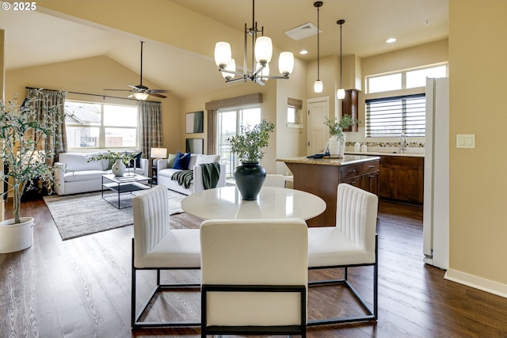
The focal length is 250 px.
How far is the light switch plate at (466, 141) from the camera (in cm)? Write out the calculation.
Edge pixels: (456, 141), (475, 141)
Real size ≈ 15.4 cm
Size in pixels = 475 - 456 = 19 px
Depth = focal length · real size / size in pixels = 250 · 15.4 / 19 = 202.6 cm
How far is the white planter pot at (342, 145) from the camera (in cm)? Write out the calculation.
Edge pixels: (343, 134), (341, 157)
Real size ≈ 32.9 cm
Size in pixels = √((343 - 341)² + (157 - 134)²) = 23 px
Depth = focal length · real size / size in pixels = 250 · 32.9 / 23 = 357.6 cm
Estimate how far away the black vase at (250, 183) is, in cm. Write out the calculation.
Edge pixels: (249, 161), (249, 200)
Real size ≈ 28.7 cm
Size in pixels = 200 - 161 = 39 px
Depth = focal length · real size / size in pixels = 250 · 28.7 / 39 = 184.0 cm
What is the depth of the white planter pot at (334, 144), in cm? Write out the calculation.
Edge pixels: (333, 136), (333, 155)
Real size ≈ 28.6 cm
Size in pixels = 155 - 136 = 19 px
Depth = focal length · real size / size in pixels = 250 · 28.6 / 19 = 376.3 cm
